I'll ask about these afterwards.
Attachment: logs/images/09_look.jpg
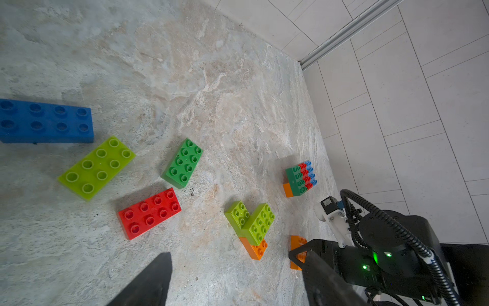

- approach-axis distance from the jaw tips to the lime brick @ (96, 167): 0.092 metres
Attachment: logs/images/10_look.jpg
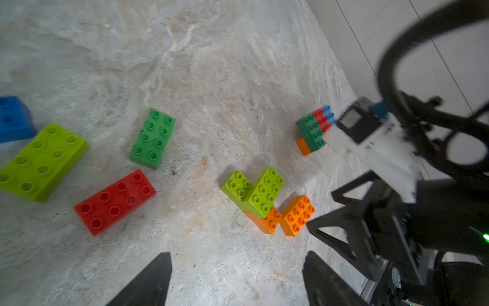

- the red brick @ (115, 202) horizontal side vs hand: left
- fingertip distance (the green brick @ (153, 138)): 0.162 metres
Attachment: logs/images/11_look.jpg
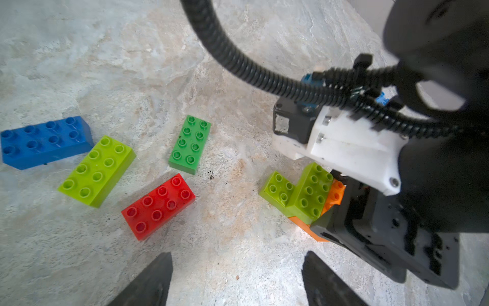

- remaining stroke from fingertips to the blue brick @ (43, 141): 0.093 metres
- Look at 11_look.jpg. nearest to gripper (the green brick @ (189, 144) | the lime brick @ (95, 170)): the green brick
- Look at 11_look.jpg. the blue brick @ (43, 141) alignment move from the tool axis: 0.187 metres to the left, then 0.029 metres up
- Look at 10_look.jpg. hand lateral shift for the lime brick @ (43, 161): 0.171 metres to the left
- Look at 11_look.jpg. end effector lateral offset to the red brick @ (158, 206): 0.078 metres to the left
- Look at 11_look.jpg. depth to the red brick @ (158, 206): 0.169 metres
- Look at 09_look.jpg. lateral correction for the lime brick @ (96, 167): left
